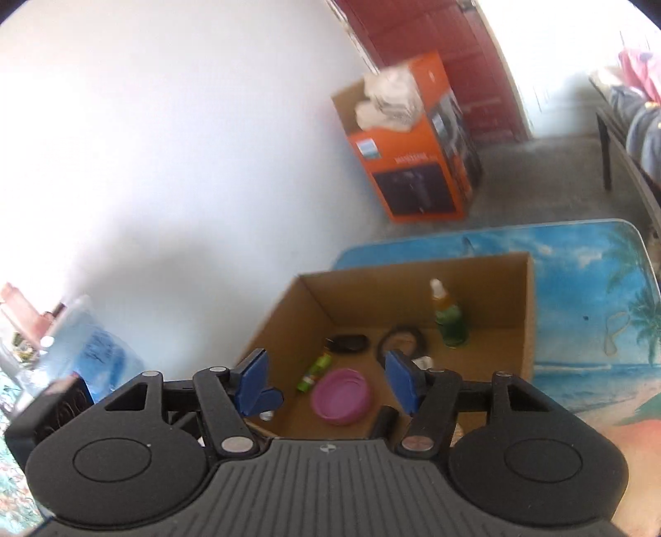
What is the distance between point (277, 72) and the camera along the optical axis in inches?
43.35

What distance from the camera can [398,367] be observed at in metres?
0.103

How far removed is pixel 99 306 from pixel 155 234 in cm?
26.8

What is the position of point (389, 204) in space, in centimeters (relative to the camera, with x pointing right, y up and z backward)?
(30.0, 37.7, -147.9)

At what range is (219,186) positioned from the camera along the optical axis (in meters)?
0.949

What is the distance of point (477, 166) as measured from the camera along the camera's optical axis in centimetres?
137.7

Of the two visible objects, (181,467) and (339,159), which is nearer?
(181,467)

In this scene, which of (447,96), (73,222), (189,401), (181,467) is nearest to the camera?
(181,467)

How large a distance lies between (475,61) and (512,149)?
1.868 feet

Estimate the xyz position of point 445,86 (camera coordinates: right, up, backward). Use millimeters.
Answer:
(529, 882, -1128)

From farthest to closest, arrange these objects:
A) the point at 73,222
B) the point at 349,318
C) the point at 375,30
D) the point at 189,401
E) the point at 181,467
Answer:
the point at 375,30, the point at 73,222, the point at 349,318, the point at 189,401, the point at 181,467

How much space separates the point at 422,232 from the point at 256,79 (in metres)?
0.995

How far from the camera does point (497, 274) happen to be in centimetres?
27.2

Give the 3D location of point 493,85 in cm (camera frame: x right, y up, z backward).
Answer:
(94.9, 112.5, -133.0)

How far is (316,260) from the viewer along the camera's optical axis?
1.279 meters

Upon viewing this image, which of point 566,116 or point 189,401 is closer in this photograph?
point 189,401

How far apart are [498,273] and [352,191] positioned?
1250 millimetres

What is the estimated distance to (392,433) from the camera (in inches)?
11.57

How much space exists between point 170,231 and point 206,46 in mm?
737

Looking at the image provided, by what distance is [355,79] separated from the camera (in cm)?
150.3

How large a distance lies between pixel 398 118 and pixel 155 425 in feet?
4.185

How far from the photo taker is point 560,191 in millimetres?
1043

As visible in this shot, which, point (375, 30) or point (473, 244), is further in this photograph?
point (375, 30)
